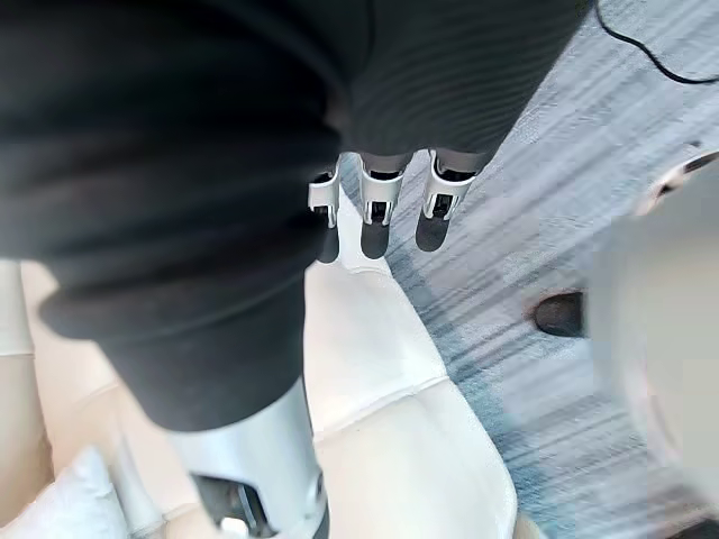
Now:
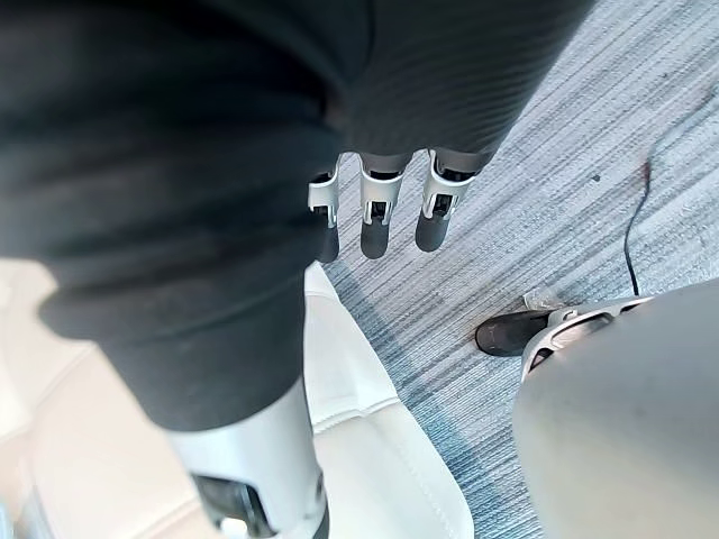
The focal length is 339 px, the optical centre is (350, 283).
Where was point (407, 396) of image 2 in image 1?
[454, 372]
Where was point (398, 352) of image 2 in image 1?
[448, 327]
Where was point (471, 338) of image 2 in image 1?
[529, 317]
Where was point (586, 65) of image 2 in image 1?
[694, 8]
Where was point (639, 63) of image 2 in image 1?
out of view
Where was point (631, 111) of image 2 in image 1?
out of view
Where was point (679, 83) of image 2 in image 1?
out of view
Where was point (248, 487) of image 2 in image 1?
on the gripper
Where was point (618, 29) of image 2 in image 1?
out of view
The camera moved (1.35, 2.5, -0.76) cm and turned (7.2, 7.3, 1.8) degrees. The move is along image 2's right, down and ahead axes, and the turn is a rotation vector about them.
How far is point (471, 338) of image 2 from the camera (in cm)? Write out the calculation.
Match in image 1: (529, 317)
Lens distortion: small
Without the rotation = (529, 317) rotated by (-7.2, -7.3, -1.8) degrees = (481, 353)
Shift in y = 353 - 338 = 15 px
Pixels from centre = 353 - 283 = 70 px
Depth = (focal length * move down - pixels from centre * move ahead) / shift = (339 * 2.5 - 70 * (-0.76)) / 15 = (847.5 - (-53.2)) / 15 = 900.7 / 15 = 60.0 cm
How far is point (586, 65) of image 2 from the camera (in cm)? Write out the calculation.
Match in image 1: (694, 8)
Lens distortion: too large to triangulate
Depth: about 55.7 cm
